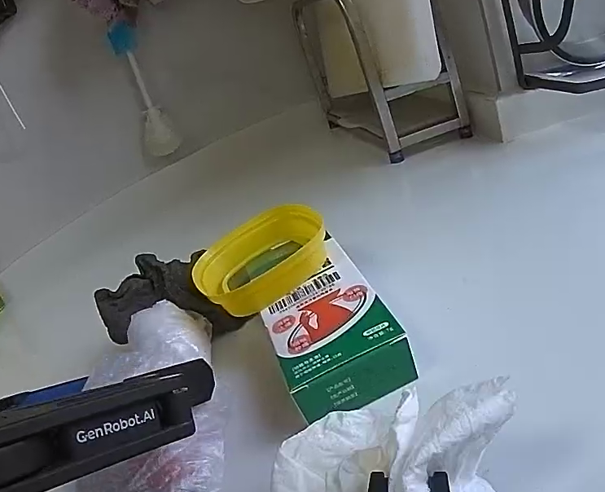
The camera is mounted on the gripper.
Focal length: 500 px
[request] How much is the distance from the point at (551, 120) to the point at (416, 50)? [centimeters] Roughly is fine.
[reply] 16 cm.
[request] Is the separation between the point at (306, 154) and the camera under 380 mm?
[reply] No.
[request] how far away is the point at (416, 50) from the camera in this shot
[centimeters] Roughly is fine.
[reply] 33 cm.
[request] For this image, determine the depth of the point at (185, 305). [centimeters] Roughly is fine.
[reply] 28 cm.
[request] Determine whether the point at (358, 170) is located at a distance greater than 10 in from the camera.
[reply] Yes.
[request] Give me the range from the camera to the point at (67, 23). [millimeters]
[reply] 521 mm.
